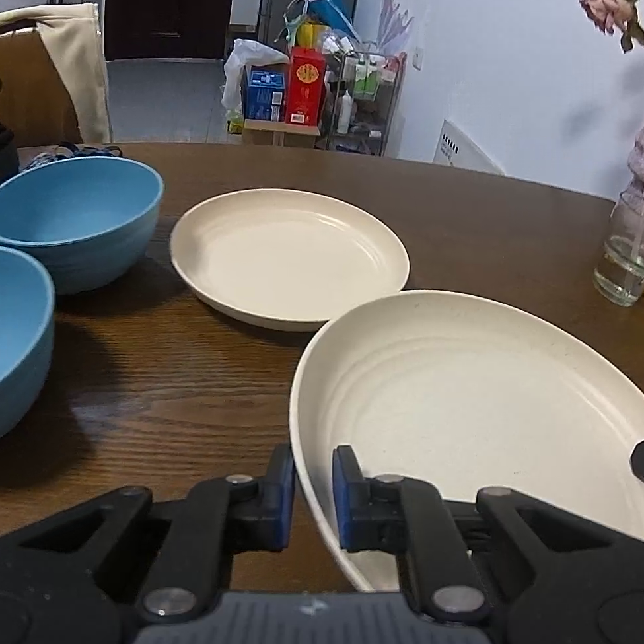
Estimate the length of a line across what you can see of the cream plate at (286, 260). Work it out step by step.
True span ≈ 19.9 cm
Opposite edges: (170, 250), (408, 270)
Span in pixels = √((408 - 170)² + (270 - 250)²) = 239 px
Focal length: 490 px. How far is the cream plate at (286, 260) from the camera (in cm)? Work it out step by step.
Depth = focal length · true span / span in pixels = 490 · 19.9 / 239 = 40.8 cm
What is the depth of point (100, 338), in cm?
33.8
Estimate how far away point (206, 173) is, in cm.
56.1
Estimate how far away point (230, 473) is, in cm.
27.7
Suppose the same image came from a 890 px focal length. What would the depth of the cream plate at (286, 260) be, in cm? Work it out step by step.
Depth = focal length · true span / span in pixels = 890 · 19.9 / 239 = 74.1 cm
